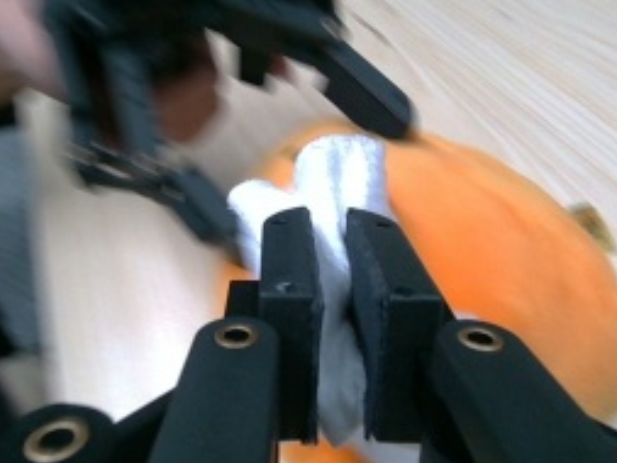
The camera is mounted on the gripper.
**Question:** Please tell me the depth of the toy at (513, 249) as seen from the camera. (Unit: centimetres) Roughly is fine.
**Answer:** Approximately 14 centimetres.

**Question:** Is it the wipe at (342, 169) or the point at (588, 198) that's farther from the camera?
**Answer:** Probably the point at (588, 198).

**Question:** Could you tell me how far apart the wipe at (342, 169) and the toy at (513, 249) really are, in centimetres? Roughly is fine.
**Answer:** My estimate is 5 centimetres.

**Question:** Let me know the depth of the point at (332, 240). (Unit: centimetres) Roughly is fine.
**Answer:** About 10 centimetres from the camera.

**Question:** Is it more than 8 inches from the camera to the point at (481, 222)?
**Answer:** No.

